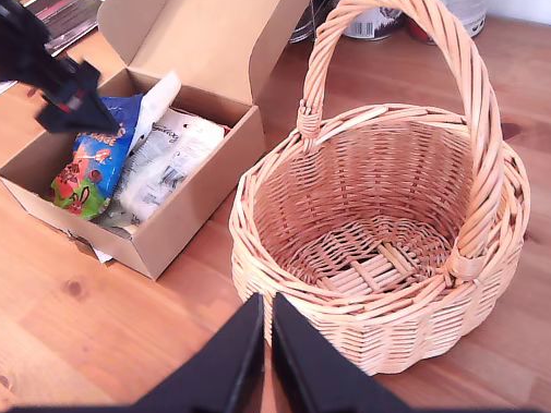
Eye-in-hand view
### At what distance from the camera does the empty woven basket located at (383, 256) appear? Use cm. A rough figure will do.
It's about 45 cm away.

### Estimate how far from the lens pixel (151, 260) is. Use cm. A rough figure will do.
About 44 cm.

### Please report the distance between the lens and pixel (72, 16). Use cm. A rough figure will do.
85 cm, roughly.

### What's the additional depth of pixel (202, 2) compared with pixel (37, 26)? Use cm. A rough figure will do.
Pixel (202, 2) is farther by 23 cm.

